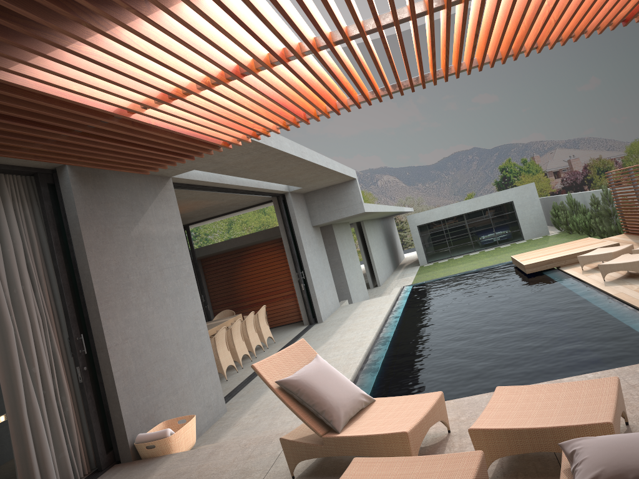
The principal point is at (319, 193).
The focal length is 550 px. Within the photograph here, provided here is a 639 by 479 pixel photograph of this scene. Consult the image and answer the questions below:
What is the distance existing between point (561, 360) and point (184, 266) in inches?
184

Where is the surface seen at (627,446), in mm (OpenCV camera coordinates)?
(1240, 1019, 2221)

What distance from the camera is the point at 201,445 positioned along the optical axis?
623cm

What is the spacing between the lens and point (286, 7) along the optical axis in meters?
2.95

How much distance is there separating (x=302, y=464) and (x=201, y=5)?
3300 millimetres

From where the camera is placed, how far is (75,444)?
16.8 feet

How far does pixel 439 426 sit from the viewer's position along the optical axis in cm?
415

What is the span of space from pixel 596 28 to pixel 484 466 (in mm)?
4047

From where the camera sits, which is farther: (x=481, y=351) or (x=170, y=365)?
(x=481, y=351)

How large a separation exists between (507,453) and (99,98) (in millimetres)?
3209

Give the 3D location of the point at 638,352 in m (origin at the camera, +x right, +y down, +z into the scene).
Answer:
(3.19, 1.60, 5.53)

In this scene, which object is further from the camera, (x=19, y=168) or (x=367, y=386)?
(x=367, y=386)

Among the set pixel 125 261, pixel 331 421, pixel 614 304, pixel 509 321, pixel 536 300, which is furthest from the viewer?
pixel 536 300

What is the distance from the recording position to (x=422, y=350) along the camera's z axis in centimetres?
792

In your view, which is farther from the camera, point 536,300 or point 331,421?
point 536,300

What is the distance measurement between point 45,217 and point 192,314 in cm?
248

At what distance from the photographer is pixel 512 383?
5571mm

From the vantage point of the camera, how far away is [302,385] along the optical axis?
3.95 m

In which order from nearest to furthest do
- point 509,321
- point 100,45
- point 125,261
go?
point 100,45 < point 125,261 < point 509,321

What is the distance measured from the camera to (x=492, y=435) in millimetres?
3135

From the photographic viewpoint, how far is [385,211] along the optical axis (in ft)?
65.5

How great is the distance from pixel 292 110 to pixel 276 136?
270 centimetres

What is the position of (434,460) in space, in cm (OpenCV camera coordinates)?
(61, 143, 295)
